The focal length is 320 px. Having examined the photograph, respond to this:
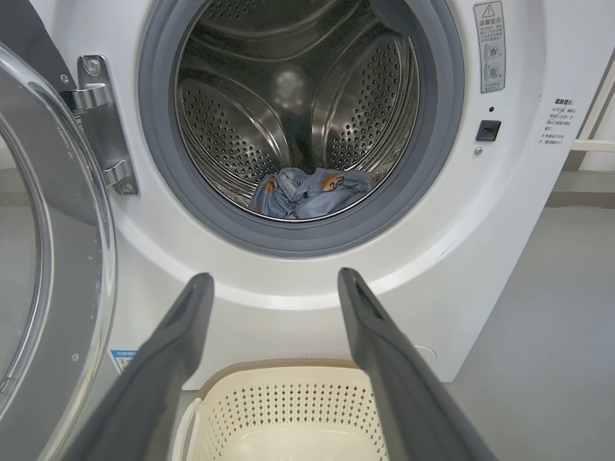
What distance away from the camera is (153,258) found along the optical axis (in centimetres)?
38.5

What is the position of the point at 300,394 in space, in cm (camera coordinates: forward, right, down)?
(49.4, -1.3, 25.5)

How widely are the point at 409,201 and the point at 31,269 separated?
1.242 ft

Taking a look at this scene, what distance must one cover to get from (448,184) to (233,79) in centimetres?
40.9

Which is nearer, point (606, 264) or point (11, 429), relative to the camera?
point (11, 429)

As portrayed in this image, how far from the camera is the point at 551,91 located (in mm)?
309

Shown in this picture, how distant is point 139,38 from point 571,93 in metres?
0.41

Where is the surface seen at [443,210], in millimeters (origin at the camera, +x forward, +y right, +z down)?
(395, 163, -24)

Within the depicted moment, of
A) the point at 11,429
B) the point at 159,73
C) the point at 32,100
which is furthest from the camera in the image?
the point at 159,73

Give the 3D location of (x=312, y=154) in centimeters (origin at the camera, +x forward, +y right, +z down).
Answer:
(66.2, 1.0, -15.9)

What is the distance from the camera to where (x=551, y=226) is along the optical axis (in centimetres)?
104.7

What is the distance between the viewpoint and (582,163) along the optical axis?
1323 mm

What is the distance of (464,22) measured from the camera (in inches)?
11.24

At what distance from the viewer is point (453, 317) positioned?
1.598 ft

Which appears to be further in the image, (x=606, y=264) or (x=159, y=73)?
(x=606, y=264)

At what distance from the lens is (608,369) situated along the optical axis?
2.019 ft

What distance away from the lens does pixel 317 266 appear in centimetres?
42.9

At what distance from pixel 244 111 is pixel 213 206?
11.75 inches

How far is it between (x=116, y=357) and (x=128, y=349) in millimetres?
27

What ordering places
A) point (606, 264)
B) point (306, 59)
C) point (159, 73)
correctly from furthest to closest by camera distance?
1. point (606, 264)
2. point (306, 59)
3. point (159, 73)

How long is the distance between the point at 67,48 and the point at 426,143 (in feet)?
1.19

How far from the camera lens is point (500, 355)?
2.080ft
